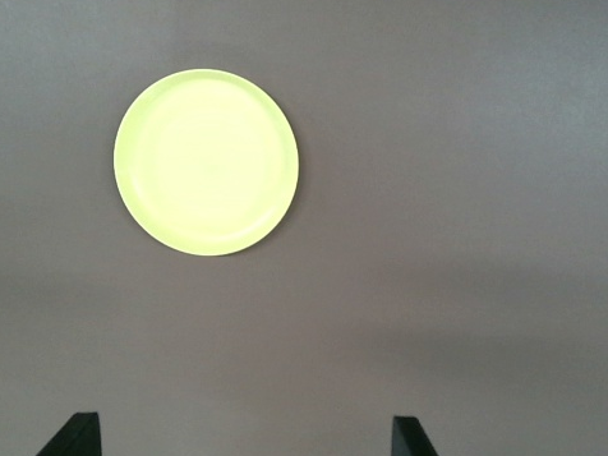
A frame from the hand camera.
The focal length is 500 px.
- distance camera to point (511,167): 21 in
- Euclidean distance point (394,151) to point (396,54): 4 in
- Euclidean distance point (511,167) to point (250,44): 12 in
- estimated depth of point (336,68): 20 in
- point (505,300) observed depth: 22 in
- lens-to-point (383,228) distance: 21 in
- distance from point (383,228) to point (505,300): 6 in
